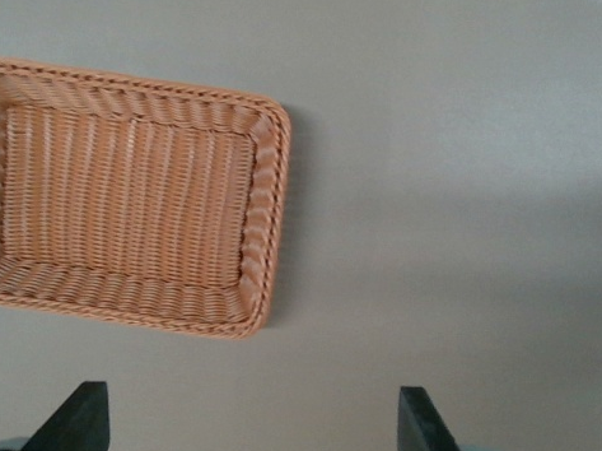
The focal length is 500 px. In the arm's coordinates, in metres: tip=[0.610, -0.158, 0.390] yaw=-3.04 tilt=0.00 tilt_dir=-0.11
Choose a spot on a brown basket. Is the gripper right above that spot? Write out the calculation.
Brown basket: at (105, 195)
Going straight down, the gripper lands at: (276, 259)
Gap right in the image: about -0.190 m
Gap up in the image: about 0.065 m
Image right, in the arm's axes = (cos(yaw), sin(yaw)) = (cos(-3.04), sin(-3.04)) = (-0.995, -0.101)
Image up, in the arm's axes = (-sin(yaw), cos(yaw)) = (0.101, -0.995)
Move = gap right * image right + gap up * image up = -0.190 * (-0.995, -0.101) + 0.065 * (0.101, -0.995) = (0.196, -0.045) m
New position = tip + move = (0.610, -0.158) + (0.196, -0.045) = (0.806, -0.203) m
Length of the move = sqrt(0.196^2 + (-0.045)^2) = 0.201 m
Lined up (within 0.02 m)? 0.201 >= 0.02, so no
